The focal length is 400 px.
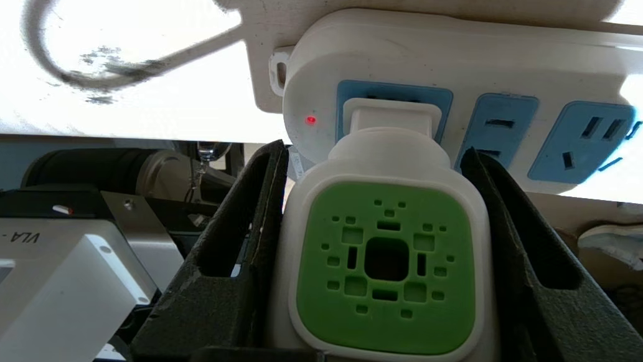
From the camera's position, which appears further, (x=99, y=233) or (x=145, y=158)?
(x=145, y=158)

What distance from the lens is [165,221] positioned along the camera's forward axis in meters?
0.389

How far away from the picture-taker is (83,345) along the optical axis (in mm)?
408

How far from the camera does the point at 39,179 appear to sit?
18.72 inches

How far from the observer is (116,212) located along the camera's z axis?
40.8 centimetres

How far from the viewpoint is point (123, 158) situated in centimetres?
49.6

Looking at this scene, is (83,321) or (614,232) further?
(614,232)

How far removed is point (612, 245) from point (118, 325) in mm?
1219

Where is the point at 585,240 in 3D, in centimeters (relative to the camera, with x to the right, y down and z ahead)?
(74.8, 16.7, 109.5)

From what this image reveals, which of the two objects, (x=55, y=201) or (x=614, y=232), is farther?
(x=614, y=232)

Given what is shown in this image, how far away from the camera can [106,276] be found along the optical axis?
0.419 metres

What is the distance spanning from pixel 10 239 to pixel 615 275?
4.429 ft

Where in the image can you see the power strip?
(499,53)

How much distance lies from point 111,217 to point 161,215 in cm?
5.3

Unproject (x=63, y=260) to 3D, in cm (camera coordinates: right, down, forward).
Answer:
(-23.4, 7.2, 37.4)

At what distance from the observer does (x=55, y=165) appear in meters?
0.496

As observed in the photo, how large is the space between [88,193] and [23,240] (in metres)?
0.069

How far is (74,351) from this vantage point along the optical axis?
0.397 meters
